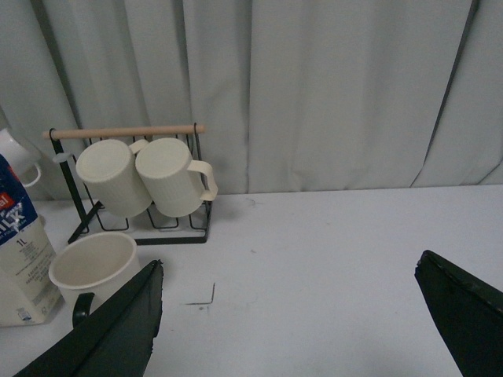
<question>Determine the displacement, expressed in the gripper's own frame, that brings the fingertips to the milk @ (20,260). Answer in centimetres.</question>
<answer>25.7 to the left, then 16.0 down, then 17.4 forward</answer>
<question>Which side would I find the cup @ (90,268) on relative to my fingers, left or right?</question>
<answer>left</answer>
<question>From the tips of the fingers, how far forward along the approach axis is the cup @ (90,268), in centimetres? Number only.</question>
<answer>22.5</answer>
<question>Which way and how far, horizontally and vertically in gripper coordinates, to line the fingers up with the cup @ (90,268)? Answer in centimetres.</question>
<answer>21.9 to the left, then 21.9 down</answer>
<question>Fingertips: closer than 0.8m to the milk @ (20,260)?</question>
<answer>Yep.</answer>
